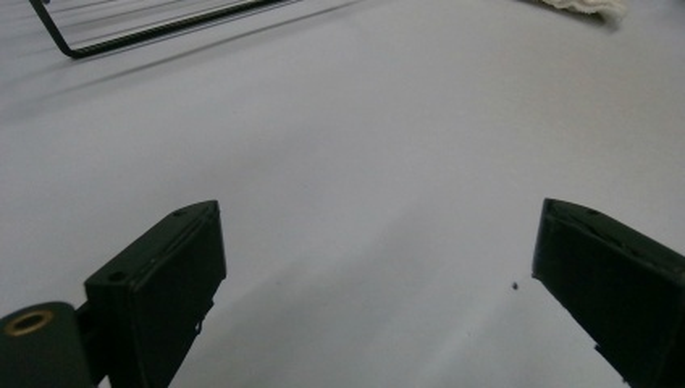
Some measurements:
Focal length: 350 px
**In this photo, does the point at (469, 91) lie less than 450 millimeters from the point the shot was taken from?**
yep

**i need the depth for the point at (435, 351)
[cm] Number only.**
12

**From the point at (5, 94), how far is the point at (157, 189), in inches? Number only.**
4

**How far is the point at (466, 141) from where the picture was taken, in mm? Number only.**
190

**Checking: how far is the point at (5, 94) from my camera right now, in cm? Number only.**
17

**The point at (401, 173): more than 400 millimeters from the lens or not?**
nope

